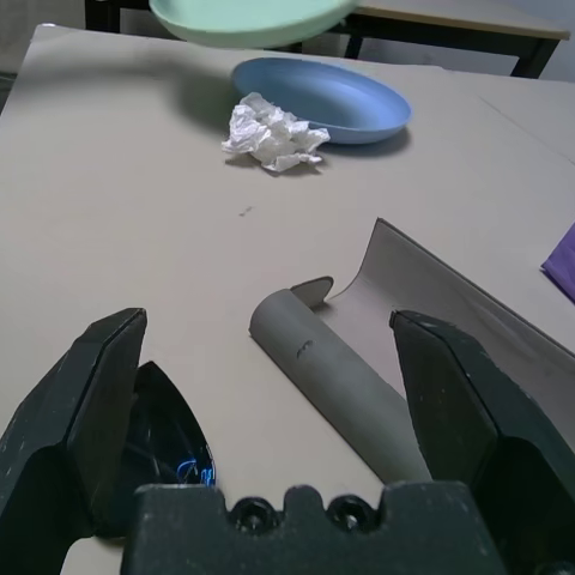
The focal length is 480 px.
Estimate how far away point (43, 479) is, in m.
0.08
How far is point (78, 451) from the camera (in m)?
0.08
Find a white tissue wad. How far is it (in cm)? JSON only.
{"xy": [266, 132], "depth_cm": 38.2}
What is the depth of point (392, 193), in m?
0.40
